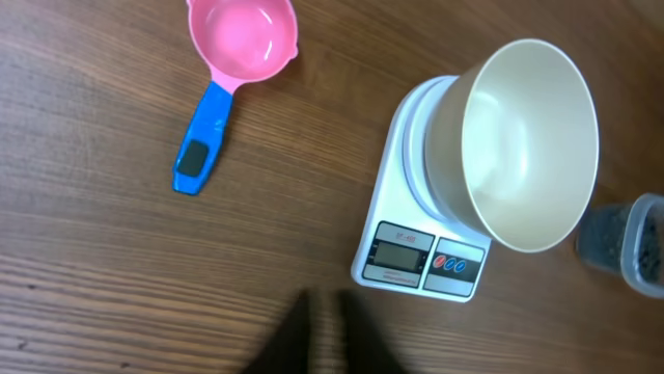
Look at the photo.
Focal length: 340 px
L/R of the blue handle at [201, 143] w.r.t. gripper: Left
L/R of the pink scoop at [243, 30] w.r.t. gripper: Left
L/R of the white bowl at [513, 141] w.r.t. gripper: Right
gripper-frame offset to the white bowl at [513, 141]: Right 18.0 cm, down 3.3 cm, forward 24.9 cm
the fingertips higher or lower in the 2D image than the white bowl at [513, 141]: Lower
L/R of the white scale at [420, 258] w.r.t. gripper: Right
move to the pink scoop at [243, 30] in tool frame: Left 6.9 cm, up 6.7 cm, forward 21.8 cm
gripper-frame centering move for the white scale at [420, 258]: Right 8.5 cm, down 13.1 cm
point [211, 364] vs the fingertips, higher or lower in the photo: Lower
